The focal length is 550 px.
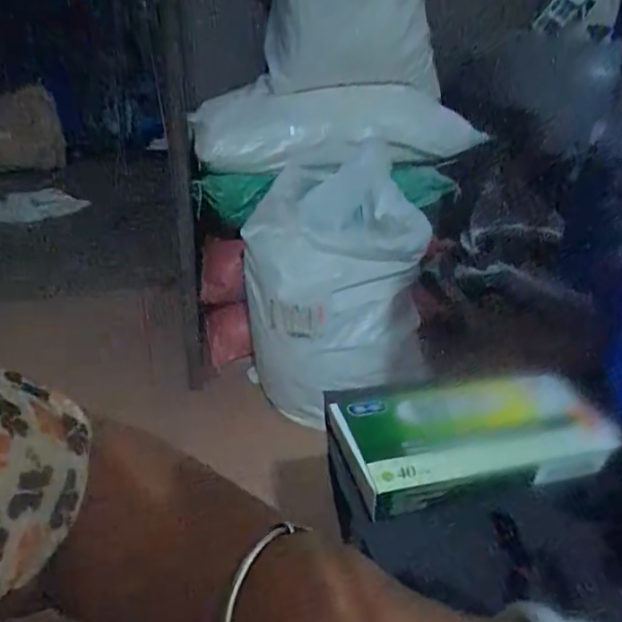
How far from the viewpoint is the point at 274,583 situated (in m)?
0.197

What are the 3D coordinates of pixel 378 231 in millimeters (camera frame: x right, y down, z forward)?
(130, -153, 1051)

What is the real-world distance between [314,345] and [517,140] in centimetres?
79.0

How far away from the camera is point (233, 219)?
1.212 meters

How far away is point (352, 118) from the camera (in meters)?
1.204

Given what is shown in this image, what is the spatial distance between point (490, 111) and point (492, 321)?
0.620 m

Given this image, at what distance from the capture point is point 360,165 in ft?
3.820

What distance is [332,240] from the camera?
3.473 ft

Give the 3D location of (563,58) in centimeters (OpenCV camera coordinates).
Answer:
(67.1, -67.1, 144.9)

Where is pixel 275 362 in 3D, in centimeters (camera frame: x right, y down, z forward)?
(-7.3, 10.7, 112.8)

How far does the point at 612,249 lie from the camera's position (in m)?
1.557

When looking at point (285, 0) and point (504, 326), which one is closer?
point (285, 0)

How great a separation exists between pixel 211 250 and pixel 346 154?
0.375 metres

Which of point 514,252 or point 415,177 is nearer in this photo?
point 415,177

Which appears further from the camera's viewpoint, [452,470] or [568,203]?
[568,203]

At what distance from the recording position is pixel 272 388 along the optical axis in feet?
3.775

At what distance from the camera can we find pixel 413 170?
4.226 ft

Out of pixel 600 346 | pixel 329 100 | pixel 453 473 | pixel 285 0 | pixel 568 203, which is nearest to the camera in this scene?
pixel 453 473

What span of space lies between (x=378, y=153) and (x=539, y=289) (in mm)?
755

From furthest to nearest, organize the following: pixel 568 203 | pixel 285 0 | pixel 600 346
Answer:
pixel 600 346, pixel 568 203, pixel 285 0

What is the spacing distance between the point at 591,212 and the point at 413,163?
1.949 feet

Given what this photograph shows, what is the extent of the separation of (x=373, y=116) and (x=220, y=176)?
1.202 ft

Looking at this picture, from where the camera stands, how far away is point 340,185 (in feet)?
3.846
